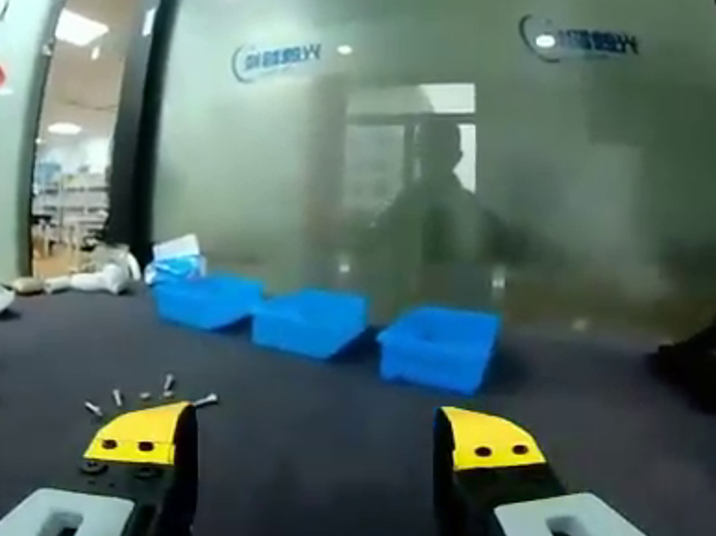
Input: The spot at (219, 60) — depth in m?
Output: ~0.841 m
Input: Need depth of the spot at (380, 435) from the camera. Use m.
Output: ~0.308 m
Input: Guess how far the spot at (309, 403) is from the lens. Use m.
Output: ~0.359 m
Input: Compute the depth of the spot at (95, 272) in camera coordinates. Use m.
Output: ~0.691 m
Input: the depth at the spot at (102, 115) in m?
Output: ~1.166 m
Input: How far is the spot at (82, 189) located from the spot at (102, 115) in m?
Output: ~0.335 m
Input: How far is the spot at (82, 189) from where the picture was taken in m?
Output: ~1.295 m
Input: Less than 0.5 m from the camera: is that where the spot at (335, 481) is? True or false?
Output: True
